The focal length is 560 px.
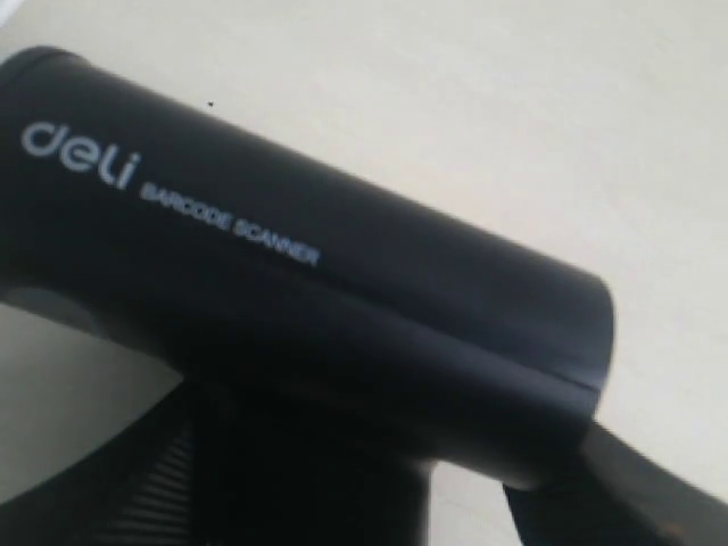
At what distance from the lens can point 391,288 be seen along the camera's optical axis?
78 mm

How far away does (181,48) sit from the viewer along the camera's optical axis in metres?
0.169

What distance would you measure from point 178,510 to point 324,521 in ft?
0.077

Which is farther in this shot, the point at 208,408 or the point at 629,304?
the point at 629,304

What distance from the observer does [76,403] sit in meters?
0.135

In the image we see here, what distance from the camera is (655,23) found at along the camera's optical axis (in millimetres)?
200

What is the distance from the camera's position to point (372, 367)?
7.8 centimetres

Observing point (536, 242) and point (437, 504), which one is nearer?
point (437, 504)

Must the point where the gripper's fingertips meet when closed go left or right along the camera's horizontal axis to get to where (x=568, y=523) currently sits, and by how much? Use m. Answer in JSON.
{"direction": "right", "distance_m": 0.029}

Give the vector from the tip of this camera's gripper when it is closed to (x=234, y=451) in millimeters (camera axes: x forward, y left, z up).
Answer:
(-25, 23, 0)

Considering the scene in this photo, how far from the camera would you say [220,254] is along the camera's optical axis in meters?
0.076

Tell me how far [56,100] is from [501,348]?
7.0 centimetres

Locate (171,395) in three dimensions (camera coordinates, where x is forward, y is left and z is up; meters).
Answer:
(0.100, 0.034, -0.025)

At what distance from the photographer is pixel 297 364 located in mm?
79

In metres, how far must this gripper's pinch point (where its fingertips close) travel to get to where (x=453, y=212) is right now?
0.070

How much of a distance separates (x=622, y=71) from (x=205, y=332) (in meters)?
0.174

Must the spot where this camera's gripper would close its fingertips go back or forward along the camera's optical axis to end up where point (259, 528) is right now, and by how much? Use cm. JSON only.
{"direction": "back", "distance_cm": 2.6}

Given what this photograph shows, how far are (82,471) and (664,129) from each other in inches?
7.48

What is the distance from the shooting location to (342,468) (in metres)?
0.093

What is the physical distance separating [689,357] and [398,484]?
0.112 m

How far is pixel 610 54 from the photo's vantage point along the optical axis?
0.193 meters

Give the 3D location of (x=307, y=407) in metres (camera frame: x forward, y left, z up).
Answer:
(0.086, 0.008, -0.024)

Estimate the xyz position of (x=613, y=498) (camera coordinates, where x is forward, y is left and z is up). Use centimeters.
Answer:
(7.1, -3.2, -3.1)

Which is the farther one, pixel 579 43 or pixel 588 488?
pixel 579 43

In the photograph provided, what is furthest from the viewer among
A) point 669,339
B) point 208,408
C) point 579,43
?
point 579,43

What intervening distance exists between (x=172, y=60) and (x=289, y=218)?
11.2cm

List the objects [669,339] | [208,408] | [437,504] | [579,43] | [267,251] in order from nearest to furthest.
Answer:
[267,251], [208,408], [437,504], [669,339], [579,43]
